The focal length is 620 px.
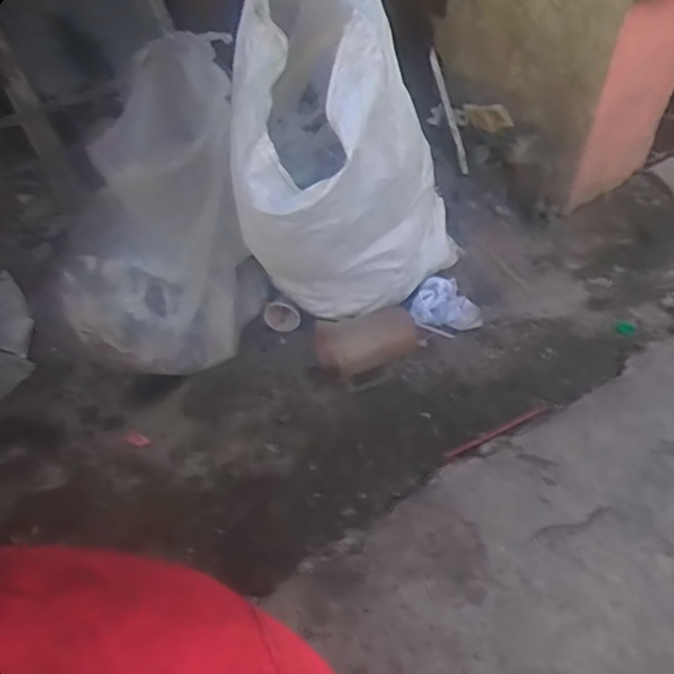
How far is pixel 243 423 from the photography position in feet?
4.179

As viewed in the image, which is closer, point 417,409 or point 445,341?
point 417,409

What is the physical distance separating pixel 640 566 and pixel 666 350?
1.798ft

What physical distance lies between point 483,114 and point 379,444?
1.193 metres

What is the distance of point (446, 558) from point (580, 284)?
0.934 meters

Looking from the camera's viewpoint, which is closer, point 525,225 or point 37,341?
point 37,341

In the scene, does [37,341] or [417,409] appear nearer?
[417,409]

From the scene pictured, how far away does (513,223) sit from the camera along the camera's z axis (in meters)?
1.829

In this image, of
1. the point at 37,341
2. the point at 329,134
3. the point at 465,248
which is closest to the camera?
the point at 329,134

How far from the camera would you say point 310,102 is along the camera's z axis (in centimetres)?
98.8

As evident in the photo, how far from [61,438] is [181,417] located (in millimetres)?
239

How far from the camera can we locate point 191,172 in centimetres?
119.9

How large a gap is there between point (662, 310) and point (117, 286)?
1.272m

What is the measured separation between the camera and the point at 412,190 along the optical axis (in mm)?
1144

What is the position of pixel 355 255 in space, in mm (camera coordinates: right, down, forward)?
(34, -152, 1168)

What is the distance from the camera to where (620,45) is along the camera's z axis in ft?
5.097

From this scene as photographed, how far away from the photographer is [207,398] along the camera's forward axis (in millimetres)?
1260

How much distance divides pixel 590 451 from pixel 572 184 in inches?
37.69

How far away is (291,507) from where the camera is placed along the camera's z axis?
3.665 ft

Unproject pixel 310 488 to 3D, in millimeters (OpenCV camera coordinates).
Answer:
(-49, 281, 1159)

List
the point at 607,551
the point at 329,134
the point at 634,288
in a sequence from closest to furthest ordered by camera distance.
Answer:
the point at 607,551
the point at 329,134
the point at 634,288

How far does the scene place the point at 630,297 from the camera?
1561mm

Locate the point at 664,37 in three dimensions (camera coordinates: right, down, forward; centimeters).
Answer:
(84.2, -77.1, 160.4)
